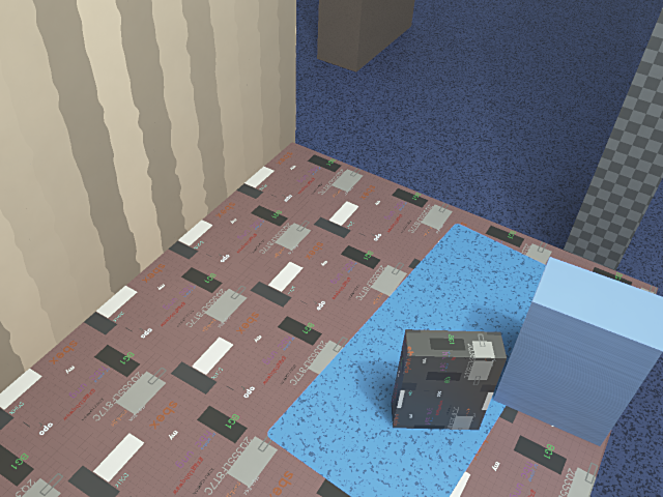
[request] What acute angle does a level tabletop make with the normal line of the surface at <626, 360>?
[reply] roughly 0°
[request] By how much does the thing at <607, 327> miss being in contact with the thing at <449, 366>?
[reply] roughly 2.9 cm
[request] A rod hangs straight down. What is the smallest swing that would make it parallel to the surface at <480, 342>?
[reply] roughly 90°
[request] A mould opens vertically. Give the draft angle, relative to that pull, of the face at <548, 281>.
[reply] roughly 90°
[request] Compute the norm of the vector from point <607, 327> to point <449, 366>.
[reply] roughly 18.2 cm
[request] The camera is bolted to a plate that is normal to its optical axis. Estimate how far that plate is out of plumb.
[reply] roughly 44°
